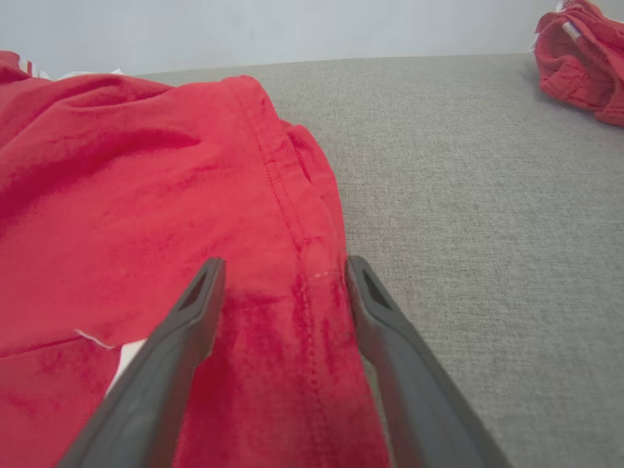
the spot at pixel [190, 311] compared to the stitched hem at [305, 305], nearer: spot at pixel [190, 311]
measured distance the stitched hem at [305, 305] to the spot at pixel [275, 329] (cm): 1.4
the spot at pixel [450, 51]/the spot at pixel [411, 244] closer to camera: spot at pixel [411, 244]
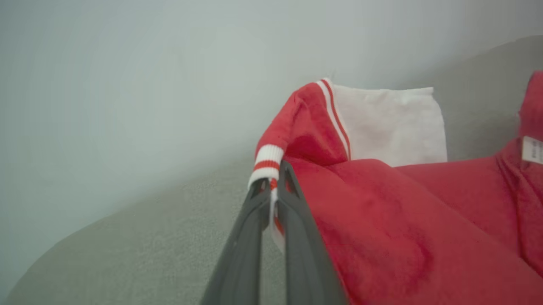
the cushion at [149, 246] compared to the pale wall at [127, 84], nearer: cushion
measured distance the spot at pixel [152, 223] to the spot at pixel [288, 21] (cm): 39.1
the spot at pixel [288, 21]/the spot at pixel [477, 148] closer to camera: spot at pixel [477, 148]
